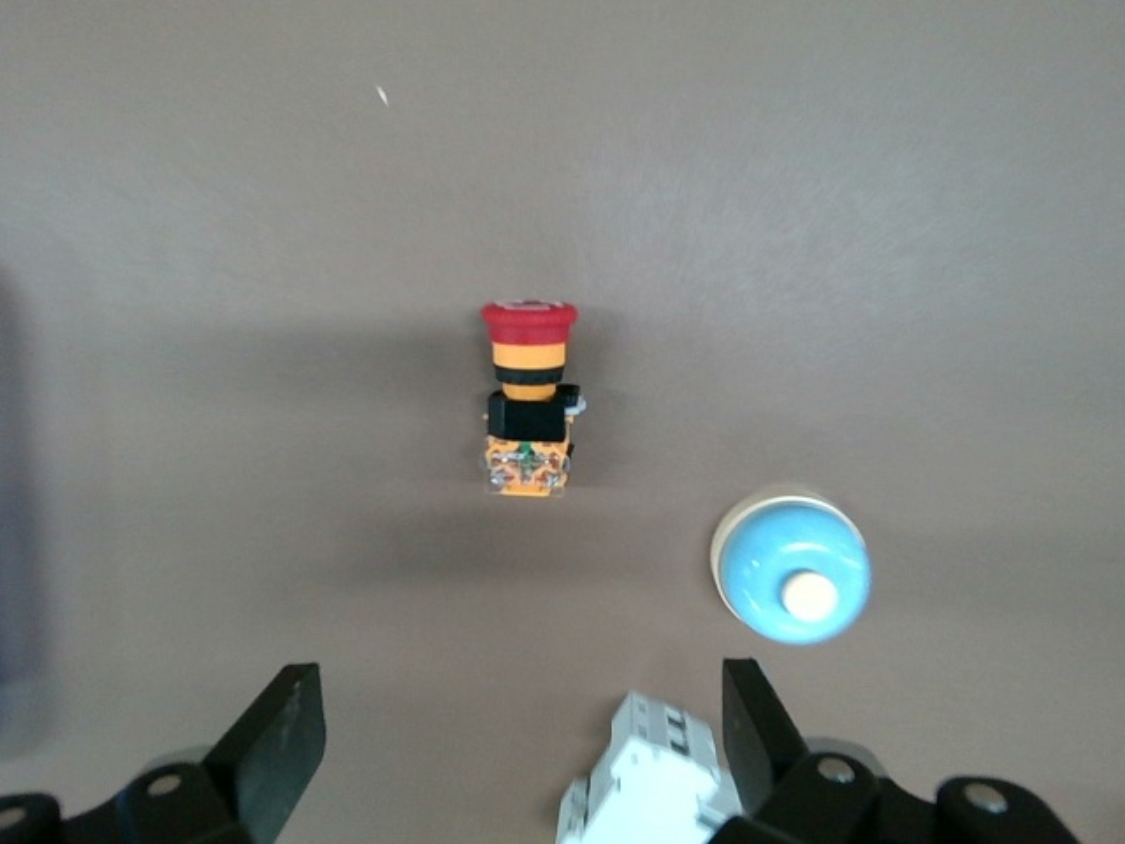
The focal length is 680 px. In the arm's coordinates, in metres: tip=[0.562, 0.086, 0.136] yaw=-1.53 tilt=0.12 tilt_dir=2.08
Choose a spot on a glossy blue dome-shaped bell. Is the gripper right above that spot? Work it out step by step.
Glossy blue dome-shaped bell: at (791, 567)
Spot straight below the gripper: (572, 503)
Gap right in the picture ~ 0.089 m
Gap up in the picture ~ -0.015 m
Picture right, in the arm's axes = (cos(yaw), sin(yaw)) = (cos(-1.53), sin(-1.53)) = (0.041, -0.999)
Picture up, in the arm's axes = (-sin(yaw), cos(yaw)) = (0.999, 0.041)
Move = gap right * picture right + gap up * picture up = 0.089 * (0.041, -0.999) + (-0.015) * (0.999, 0.041) = (-0.011, -0.090) m
Goal = tip + move = (0.562, 0.086) + (-0.011, -0.090) = (0.551, -0.004) m
Distance to move = sqrt((-0.011)**2 + (-0.090)**2) = 0.091 m
Lined up (within 0.02 m)? 0.091 >= 0.02, so no
